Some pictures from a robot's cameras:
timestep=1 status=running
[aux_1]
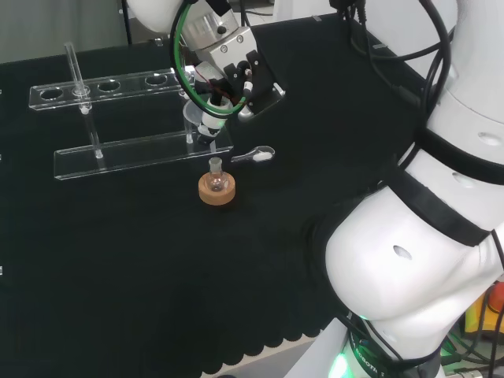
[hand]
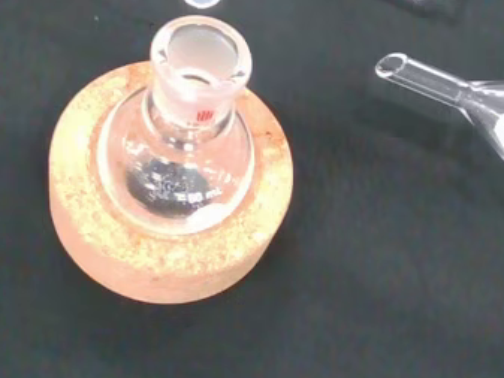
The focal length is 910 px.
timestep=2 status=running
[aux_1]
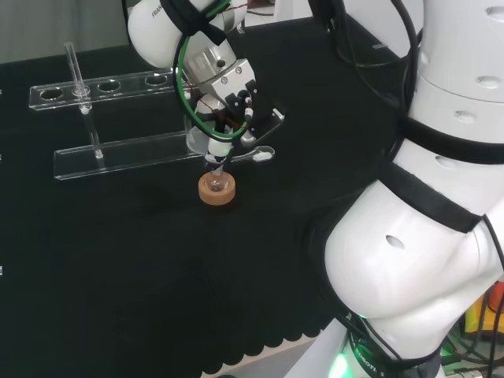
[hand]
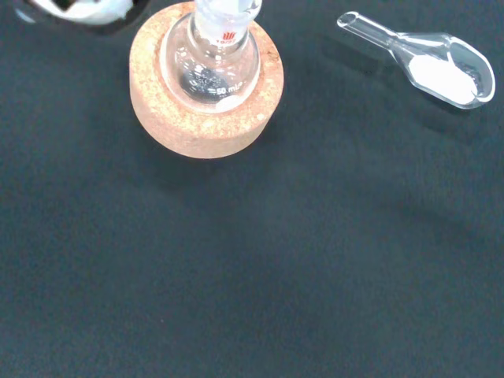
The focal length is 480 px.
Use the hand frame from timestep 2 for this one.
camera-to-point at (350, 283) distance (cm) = 26.0
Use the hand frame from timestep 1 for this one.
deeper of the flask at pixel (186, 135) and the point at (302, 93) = point at (302, 93)
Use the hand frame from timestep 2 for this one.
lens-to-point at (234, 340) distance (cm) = 23.7
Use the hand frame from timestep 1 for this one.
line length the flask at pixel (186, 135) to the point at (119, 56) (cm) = 9.1
